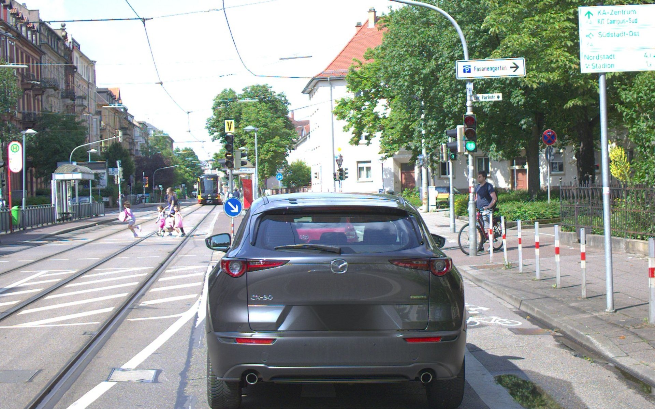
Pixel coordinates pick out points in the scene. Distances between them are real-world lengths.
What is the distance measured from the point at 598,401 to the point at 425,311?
6.83 ft

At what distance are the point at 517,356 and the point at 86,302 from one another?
7.12 metres

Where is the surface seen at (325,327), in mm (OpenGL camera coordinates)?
(4, -809, -7473)

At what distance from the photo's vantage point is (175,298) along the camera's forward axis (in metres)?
16.5

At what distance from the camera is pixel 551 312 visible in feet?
46.6

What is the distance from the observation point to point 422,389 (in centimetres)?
777

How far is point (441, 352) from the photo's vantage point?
7429 millimetres

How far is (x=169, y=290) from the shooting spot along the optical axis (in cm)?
1785

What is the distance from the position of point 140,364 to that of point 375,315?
11.8 feet

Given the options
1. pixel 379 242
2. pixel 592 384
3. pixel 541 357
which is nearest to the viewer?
pixel 379 242

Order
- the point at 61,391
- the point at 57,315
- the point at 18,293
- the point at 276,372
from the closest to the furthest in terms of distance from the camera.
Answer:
the point at 276,372
the point at 61,391
the point at 57,315
the point at 18,293

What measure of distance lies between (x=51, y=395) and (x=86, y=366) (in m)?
1.09

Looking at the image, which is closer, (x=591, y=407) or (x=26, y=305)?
(x=591, y=407)

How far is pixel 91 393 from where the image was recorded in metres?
8.82

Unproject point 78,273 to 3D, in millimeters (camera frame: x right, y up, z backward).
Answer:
(-4735, -1386, -22398)

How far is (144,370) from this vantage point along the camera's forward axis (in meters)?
10.1

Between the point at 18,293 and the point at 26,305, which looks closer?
the point at 26,305

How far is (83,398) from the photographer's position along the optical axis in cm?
858

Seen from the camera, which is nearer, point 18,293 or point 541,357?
point 541,357

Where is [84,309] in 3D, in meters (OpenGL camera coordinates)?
(-3.12, -1.41, -15.13)

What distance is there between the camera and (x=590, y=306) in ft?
47.2

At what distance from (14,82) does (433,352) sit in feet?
223

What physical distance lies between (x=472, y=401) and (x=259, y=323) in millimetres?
1577
